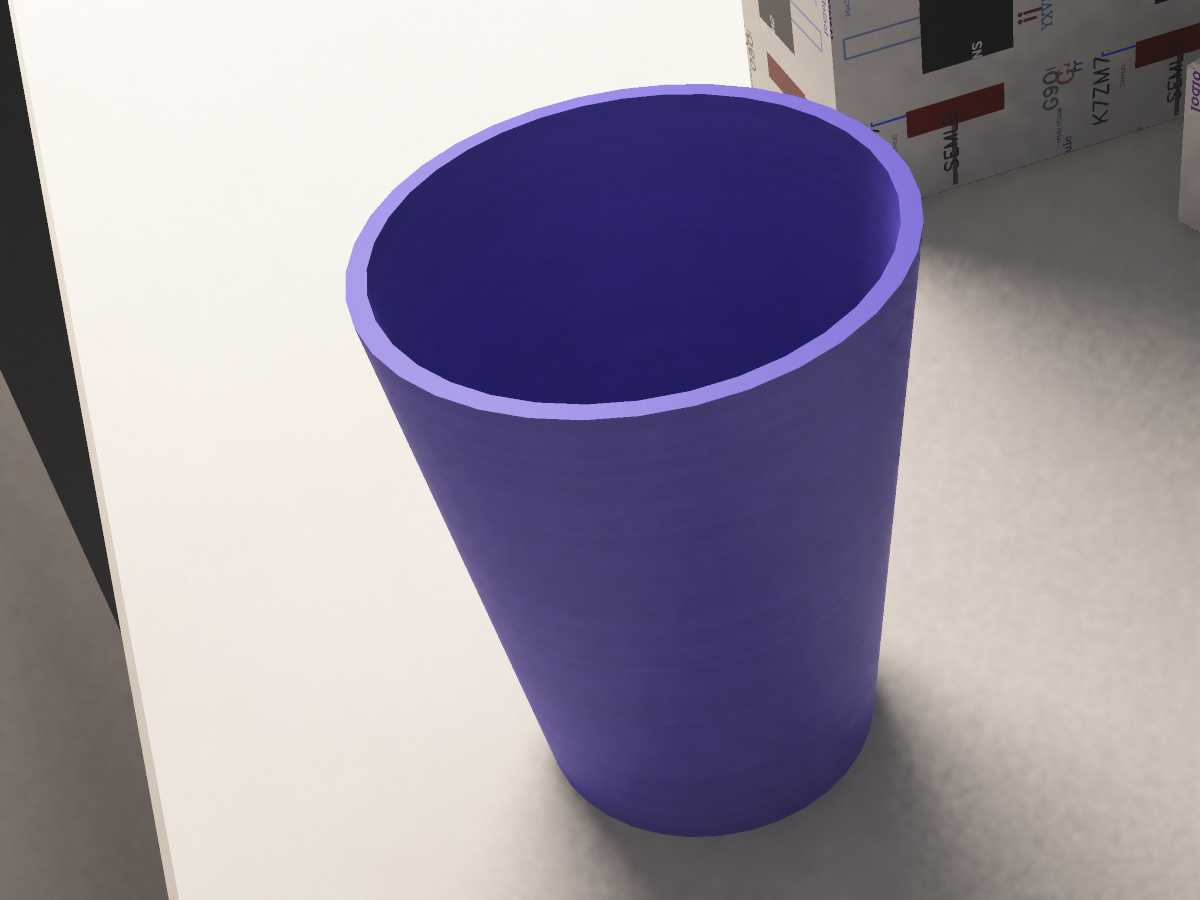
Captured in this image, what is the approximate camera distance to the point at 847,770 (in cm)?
30.2

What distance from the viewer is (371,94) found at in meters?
0.502

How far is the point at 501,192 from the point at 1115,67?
193 mm

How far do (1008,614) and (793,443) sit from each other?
103mm

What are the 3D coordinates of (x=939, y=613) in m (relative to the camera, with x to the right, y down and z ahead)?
(0.060, 0.029, 0.325)

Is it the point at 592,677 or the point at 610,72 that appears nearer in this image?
the point at 592,677

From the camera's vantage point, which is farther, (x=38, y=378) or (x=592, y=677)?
(x=38, y=378)

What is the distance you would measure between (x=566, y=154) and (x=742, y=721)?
91 millimetres

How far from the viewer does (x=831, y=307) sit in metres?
0.286

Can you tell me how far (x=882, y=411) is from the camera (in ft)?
0.817

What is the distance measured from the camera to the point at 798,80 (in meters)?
0.421

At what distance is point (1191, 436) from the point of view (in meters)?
0.350

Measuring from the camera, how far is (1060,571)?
32.9cm

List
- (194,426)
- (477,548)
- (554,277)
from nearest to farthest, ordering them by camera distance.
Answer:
(477,548) < (554,277) < (194,426)

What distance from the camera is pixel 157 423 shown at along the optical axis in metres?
0.403

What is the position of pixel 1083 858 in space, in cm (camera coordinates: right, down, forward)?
(7.4, 6.2, 28.2)

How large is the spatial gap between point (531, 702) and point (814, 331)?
74mm
